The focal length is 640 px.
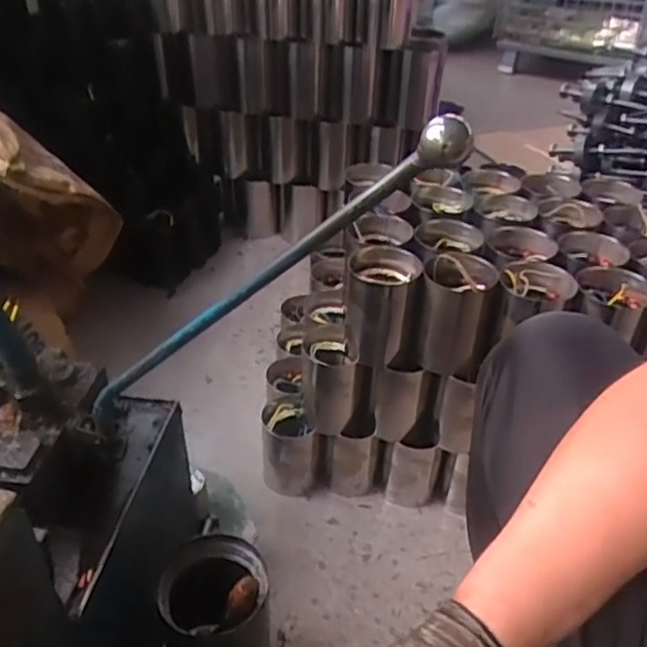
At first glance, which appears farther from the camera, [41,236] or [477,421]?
[41,236]

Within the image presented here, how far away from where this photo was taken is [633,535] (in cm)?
37.2

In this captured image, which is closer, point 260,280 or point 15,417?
point 260,280

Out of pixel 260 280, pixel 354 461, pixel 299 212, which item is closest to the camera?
pixel 260 280

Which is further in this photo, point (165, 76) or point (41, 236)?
point (165, 76)

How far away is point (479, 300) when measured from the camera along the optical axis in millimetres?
748

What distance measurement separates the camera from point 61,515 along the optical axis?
594 mm

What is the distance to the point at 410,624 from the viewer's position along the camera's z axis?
0.84 m

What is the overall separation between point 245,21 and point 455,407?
1044mm

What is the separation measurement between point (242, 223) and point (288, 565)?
0.98 meters

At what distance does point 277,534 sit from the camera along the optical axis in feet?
3.02

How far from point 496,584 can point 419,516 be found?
61.7 cm

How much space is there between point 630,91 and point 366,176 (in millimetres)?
817

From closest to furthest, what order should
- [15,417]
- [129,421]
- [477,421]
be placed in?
[477,421] → [15,417] → [129,421]

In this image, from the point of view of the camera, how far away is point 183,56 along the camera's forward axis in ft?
4.86

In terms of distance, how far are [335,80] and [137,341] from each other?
2.530ft

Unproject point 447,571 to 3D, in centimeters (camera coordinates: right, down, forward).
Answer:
(17.3, 34.6, 89.1)

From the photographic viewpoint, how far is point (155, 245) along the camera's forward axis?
1413 mm

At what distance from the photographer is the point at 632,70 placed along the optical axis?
1.51 m

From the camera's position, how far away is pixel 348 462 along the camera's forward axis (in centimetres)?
94.5

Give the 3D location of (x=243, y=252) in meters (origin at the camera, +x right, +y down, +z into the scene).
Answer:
(-0.205, -0.183, 1.647)

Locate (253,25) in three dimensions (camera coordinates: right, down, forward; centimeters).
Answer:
(-15.8, -67.3, 144.4)

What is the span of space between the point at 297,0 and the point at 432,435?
1046 mm
